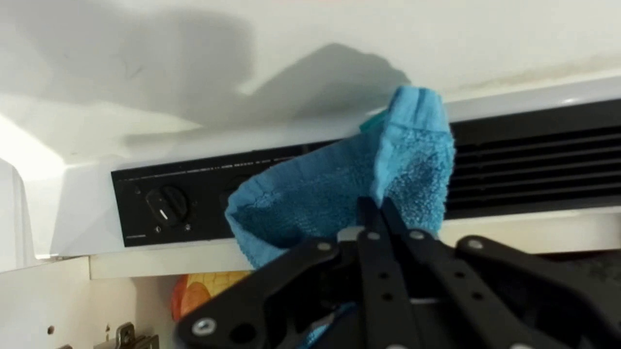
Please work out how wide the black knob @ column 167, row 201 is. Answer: ~2.1 cm
